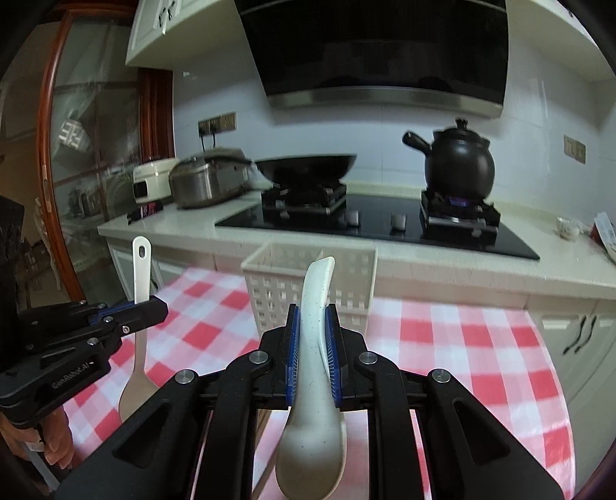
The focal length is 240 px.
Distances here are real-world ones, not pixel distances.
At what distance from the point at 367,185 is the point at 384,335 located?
702 millimetres

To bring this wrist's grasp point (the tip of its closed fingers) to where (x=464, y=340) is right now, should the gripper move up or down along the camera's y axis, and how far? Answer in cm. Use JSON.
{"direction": "down", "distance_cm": 10.3}

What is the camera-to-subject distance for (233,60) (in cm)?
84.1

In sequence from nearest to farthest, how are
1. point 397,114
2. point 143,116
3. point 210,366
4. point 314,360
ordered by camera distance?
point 314,360, point 210,366, point 397,114, point 143,116

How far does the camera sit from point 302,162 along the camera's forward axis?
0.563 meters

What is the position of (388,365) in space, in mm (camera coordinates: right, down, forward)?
(28, 40, 75)

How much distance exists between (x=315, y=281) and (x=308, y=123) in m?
0.940

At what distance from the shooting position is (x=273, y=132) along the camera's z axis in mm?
951

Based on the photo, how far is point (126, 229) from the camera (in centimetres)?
67.8

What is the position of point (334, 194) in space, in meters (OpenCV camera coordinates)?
(0.069, -0.168, 0.652)

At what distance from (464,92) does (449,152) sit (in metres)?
0.355

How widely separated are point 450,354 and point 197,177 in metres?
0.876

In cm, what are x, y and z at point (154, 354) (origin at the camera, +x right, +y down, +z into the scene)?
(-25.6, 16.4, 30.4)

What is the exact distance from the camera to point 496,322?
12.78 inches

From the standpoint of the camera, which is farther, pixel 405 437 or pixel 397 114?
pixel 397 114

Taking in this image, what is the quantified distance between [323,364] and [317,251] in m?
0.224

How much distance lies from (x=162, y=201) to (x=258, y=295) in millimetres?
969

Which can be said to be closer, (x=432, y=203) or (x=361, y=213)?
(x=432, y=203)

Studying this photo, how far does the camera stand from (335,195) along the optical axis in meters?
0.671

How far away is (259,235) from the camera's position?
50.1 cm

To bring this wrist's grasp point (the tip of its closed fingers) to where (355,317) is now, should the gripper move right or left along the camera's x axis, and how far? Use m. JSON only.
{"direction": "right", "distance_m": 0.049}

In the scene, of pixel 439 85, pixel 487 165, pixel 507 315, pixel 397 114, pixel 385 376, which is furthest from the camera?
pixel 397 114

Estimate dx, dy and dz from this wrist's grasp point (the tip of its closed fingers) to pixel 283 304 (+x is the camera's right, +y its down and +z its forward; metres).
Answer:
(-0.031, 0.021, 0.140)

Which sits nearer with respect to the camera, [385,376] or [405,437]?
[405,437]

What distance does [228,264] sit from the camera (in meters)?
0.542

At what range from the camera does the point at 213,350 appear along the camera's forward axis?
0.326 metres

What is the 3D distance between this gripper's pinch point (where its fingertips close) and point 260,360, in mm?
56
